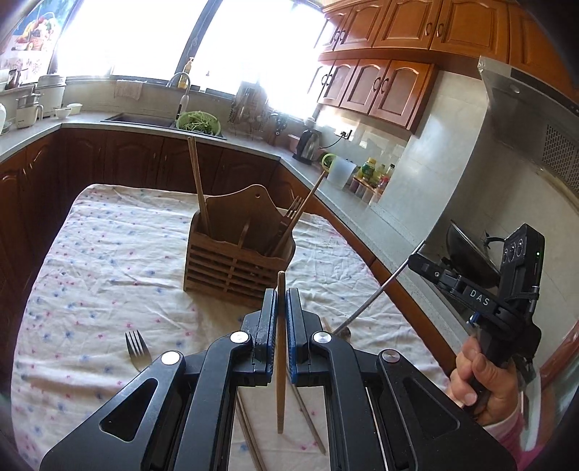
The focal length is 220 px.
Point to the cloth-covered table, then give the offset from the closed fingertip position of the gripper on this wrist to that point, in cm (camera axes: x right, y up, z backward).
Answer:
[91, 254], offset (-34.3, 0.5, -17.1)

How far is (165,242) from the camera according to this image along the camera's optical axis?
0.417 m

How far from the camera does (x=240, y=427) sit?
19.4 cm

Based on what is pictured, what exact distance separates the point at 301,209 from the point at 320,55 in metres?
1.818

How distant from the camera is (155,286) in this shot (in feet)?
1.063

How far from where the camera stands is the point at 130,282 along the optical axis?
303mm

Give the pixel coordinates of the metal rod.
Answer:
[376,290]

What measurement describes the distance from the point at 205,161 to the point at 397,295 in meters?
1.187

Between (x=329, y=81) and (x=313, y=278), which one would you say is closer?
(x=313, y=278)

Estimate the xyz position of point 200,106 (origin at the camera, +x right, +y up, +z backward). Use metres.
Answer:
(-0.605, 1.015, -1.445)

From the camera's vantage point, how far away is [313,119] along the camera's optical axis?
1.912m

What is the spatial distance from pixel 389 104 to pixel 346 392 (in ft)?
4.333

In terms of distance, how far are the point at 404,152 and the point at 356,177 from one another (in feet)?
1.183

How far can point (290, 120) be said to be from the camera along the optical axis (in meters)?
1.766

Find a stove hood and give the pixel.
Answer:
(525, 120)

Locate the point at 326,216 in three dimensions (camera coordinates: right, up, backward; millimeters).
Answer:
(206, 90, -944)

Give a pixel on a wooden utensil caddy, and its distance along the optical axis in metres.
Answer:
(235, 250), 0.306 metres

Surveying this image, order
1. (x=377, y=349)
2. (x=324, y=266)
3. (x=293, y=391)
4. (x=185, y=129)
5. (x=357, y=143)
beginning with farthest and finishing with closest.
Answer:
(x=357, y=143), (x=185, y=129), (x=324, y=266), (x=377, y=349), (x=293, y=391)

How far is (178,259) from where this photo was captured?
1.305 feet

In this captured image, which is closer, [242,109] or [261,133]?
[242,109]

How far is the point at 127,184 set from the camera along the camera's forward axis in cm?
110.2

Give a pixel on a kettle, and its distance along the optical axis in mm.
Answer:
(310, 145), 1445 mm

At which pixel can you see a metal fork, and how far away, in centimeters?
(136, 350), 22.1 centimeters
